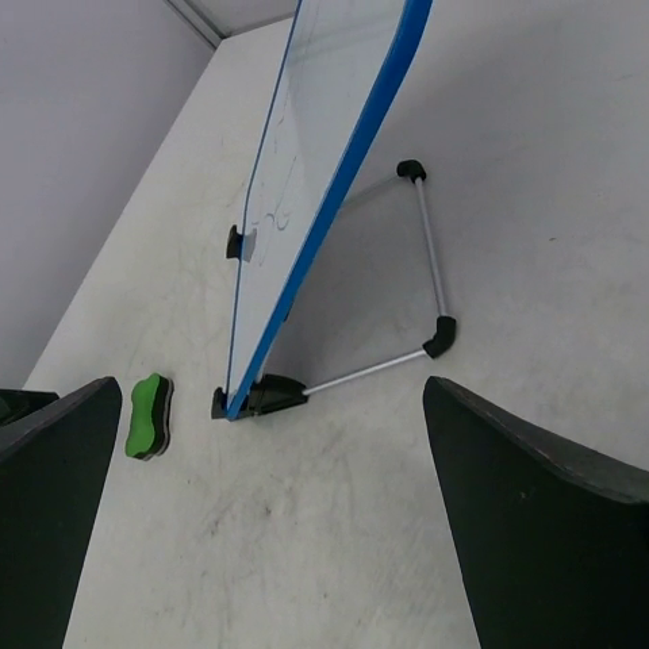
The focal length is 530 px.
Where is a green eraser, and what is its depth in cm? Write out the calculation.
Location: (148, 440)
Edge pixels: (146, 459), (153, 373)
Size in pixels = √((153 − 146)² + (459 − 373)²) = 86 px
Physical size ≈ 7.5 cm
Depth = focal length × physical size / size in pixels = 530 × 7.5 / 86 = 46.2 cm
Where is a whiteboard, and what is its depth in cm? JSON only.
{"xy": [307, 156], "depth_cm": 21.1}
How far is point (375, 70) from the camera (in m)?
0.14
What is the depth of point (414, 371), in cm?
30.9
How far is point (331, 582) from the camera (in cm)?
28.9
